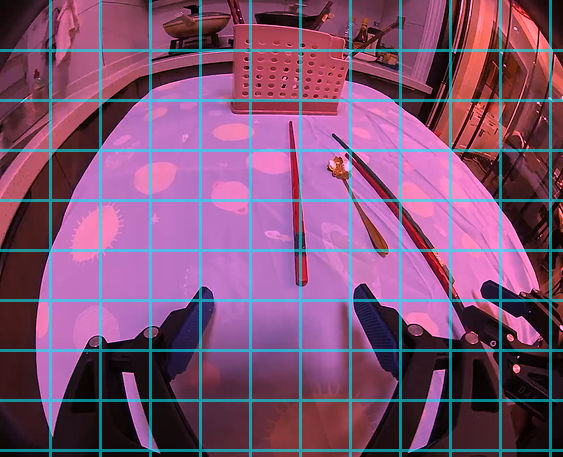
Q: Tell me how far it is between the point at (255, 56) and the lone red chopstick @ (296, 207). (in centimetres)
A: Approx. 23.2 cm.
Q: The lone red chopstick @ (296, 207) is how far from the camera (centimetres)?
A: Approx. 18.0 cm.
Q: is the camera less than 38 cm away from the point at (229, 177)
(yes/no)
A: Yes.
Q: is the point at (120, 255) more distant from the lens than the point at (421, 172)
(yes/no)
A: No.
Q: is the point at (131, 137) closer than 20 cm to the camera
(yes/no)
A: No.
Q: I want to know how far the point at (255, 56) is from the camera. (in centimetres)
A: Approx. 23.0 cm.
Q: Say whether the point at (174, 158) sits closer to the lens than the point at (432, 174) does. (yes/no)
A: Yes.
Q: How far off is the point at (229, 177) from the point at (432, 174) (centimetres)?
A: Approx. 28.4 cm.
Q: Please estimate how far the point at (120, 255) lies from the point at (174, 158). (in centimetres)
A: Approx. 12.5 cm.
